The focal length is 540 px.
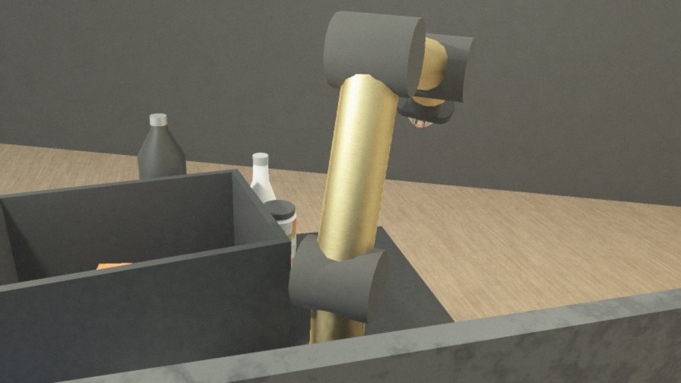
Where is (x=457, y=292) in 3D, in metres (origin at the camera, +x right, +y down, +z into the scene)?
(0.505, 0.433, 2.308)

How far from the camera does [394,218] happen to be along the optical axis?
293.4 centimetres

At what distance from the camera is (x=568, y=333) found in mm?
345

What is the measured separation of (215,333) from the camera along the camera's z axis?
2.549ft

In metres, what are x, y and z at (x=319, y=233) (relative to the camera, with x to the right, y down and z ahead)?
(-0.029, 0.058, 0.734)

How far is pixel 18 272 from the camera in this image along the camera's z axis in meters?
0.909

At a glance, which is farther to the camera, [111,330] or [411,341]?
[111,330]

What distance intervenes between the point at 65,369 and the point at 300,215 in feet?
7.276

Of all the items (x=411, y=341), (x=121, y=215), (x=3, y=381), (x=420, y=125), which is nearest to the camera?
(x=411, y=341)

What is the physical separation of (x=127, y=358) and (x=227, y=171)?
1.272 ft

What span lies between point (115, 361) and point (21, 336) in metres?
0.121

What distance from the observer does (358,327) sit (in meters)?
0.751

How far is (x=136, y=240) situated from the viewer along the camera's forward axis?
97.5 centimetres

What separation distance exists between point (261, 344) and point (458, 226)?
2.202m

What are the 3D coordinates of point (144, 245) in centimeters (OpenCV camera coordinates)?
(-36.0, 9.8, 98.4)

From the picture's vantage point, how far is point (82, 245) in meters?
0.936

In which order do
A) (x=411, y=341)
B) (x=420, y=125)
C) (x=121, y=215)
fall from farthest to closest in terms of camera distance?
(x=420, y=125)
(x=121, y=215)
(x=411, y=341)

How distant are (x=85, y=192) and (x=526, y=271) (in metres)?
2.079

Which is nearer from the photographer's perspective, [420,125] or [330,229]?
[330,229]

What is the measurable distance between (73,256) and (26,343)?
294mm

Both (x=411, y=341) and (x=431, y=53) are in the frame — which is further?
(x=431, y=53)

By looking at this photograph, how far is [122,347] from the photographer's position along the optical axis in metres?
0.723

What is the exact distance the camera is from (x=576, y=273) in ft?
8.204
